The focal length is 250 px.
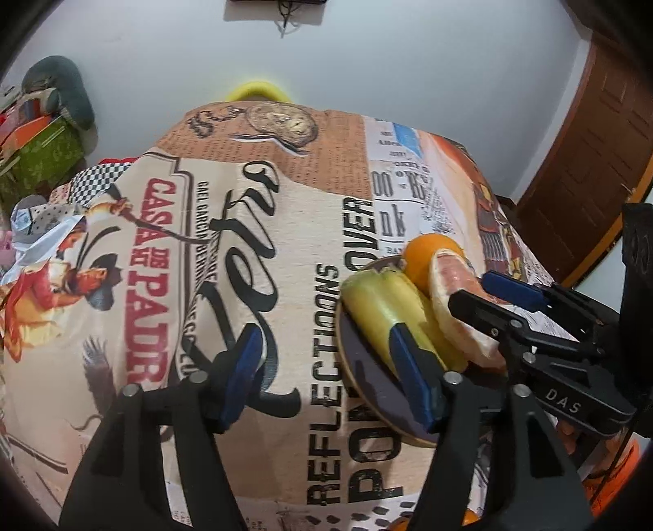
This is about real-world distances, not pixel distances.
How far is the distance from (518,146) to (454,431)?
2106mm

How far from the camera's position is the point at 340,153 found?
375 millimetres

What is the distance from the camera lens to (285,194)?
290 millimetres

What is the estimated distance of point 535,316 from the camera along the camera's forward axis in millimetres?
251

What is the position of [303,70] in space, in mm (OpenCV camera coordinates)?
(-107, -849, 866)

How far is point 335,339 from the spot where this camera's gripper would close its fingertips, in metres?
0.066

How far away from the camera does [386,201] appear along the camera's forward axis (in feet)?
1.096

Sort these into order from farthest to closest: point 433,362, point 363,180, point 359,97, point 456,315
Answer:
point 359,97 → point 363,180 → point 456,315 → point 433,362

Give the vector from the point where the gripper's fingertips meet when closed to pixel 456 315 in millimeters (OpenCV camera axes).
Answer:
(80, -3, 8)

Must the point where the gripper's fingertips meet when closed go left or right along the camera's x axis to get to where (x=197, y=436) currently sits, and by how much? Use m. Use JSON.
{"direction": "left", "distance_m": 0.034}

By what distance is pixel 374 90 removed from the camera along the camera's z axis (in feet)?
3.244

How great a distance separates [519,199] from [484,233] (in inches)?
78.74

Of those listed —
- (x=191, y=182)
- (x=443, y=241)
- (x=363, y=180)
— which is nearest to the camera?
(x=443, y=241)

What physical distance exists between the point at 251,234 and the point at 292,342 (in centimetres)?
10.6

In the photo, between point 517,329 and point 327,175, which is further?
point 327,175

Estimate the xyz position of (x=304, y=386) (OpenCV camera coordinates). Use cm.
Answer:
(-1.6, 8.7, 16.3)

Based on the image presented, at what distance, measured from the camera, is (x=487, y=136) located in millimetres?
1250

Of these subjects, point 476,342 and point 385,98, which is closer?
point 476,342

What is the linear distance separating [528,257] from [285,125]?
47.7 centimetres

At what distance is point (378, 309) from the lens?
0.169m

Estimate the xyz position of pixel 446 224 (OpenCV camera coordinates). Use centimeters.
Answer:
(16.9, -5.6, 32.4)

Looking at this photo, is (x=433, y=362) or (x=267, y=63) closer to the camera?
(x=433, y=362)

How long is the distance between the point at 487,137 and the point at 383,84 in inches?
33.34

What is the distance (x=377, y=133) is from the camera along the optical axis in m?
0.435

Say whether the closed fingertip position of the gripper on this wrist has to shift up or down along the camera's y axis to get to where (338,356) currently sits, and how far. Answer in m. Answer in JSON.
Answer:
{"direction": "down", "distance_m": 0.036}

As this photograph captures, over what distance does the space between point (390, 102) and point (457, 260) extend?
1.206m

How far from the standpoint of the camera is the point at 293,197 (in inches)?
11.57
